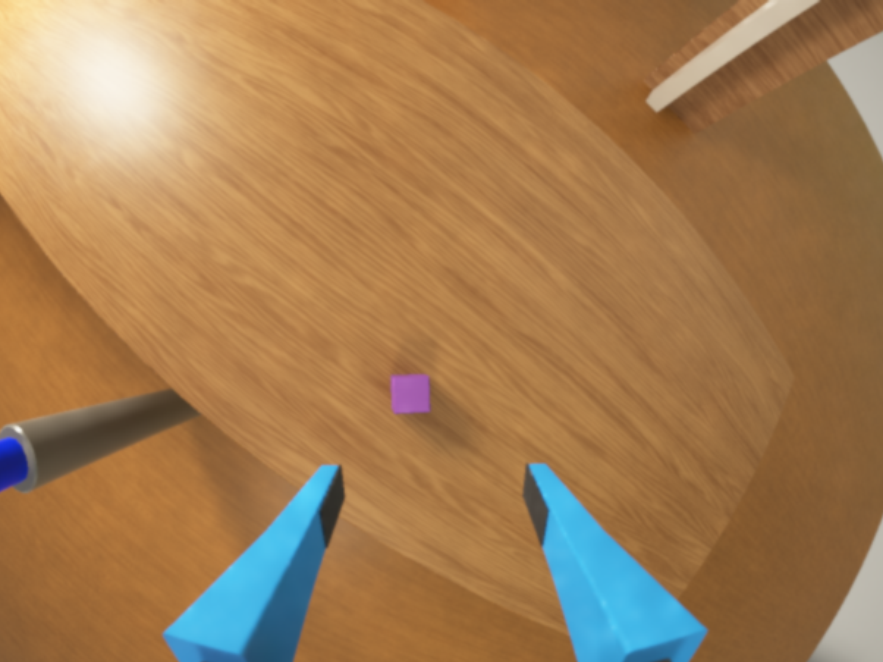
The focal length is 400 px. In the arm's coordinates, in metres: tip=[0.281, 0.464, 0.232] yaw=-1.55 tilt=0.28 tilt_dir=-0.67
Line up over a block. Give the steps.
Block: pixel (409, 394)
Going straight down, the gripper lands at: (386, 397)
Error right in the image ≈ 0.019 m
Error up in the image ≈ 0.008 m
Image right, in the arm's axes = (cos(yaw), sin(yaw)) = (cos(-1.55), sin(-1.55)) = (0.021, -1.000)
Image up, in the arm's axes = (-sin(yaw), cos(yaw)) = (1.000, 0.021)
Move = error right · image right + error up · image up = 0.019 · (0.021, -1.000) + 0.008 · (1.000, 0.021) = (0.008, -0.019) m
Goal = tip + move = (0.281, 0.464) + (0.008, -0.019) = (0.289, 0.445) m
Length of the move = √(0.008² + (-0.019)²) = 0.021 m
Lined up to begin with (within 0.02 m)? 0.021 ≥ 0.02, so no
